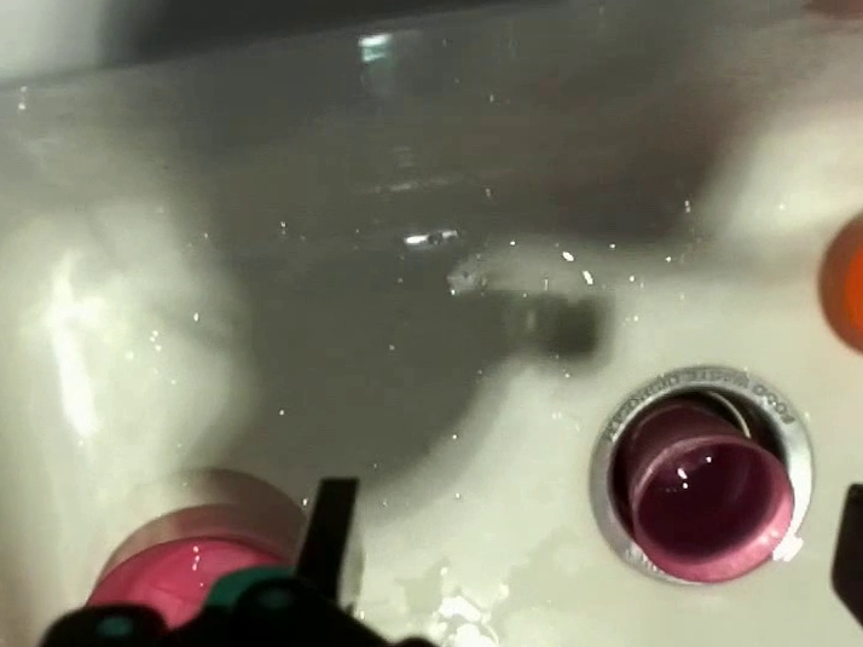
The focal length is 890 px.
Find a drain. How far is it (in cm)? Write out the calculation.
Location: (705, 399)
Opposite edges: (590, 474), (811, 474)
Size in pixels = 811 - 590 = 221 px
Physical size ≈ 11.1 cm
Distance = focal length · physical size / size in pixels = 890 · 11.1 / 221 = 44.7 cm
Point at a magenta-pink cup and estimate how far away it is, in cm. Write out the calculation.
Location: (710, 492)
Opposite edges: (620, 442), (772, 552)
Size in pixels = √((772 - 620)² + (552 - 442)²) = 188 px
Physical size ≈ 9.1 cm
Distance = focal length · physical size / size in pixels = 890 · 9.1 / 188 = 43.1 cm
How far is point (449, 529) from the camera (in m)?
0.447
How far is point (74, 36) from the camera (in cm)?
23.7
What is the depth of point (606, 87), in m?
0.404
